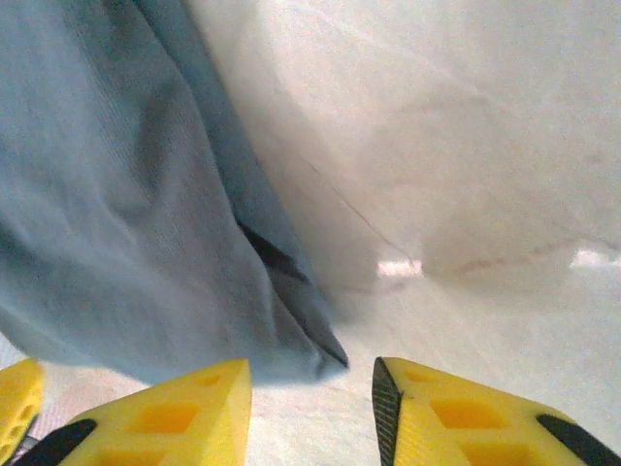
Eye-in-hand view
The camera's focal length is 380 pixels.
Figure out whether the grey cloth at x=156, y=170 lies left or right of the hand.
left
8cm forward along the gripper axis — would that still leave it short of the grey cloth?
no
